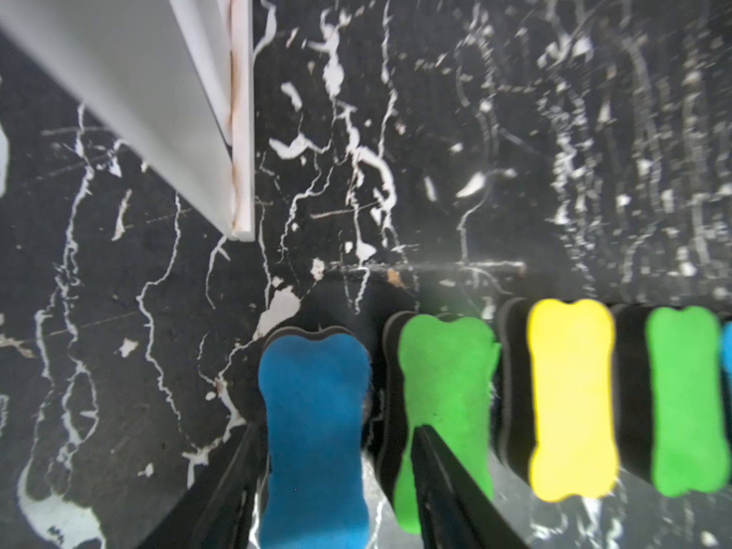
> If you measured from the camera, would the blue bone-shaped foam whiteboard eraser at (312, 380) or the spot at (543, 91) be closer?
blue bone-shaped foam whiteboard eraser at (312, 380)
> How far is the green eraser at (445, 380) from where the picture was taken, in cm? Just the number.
11.4
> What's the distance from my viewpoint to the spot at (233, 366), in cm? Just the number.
11.4
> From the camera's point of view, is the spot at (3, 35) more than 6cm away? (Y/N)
Y.
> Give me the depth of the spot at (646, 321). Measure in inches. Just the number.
5.5
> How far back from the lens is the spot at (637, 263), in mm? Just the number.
163
